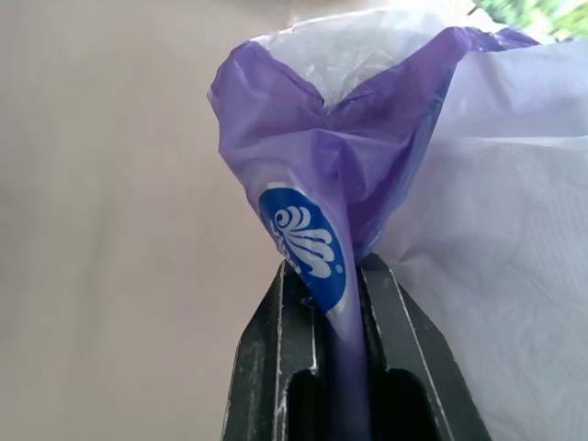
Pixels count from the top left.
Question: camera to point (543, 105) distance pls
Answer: Approximately 9.3 cm.

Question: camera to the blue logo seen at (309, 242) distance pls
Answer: Approximately 6.3 cm.

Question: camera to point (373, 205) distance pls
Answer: Approximately 7.9 cm.

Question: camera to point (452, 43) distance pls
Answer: Approximately 8.3 cm.

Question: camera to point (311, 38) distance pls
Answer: Approximately 11.2 cm.

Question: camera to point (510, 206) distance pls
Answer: Approximately 8.5 cm.

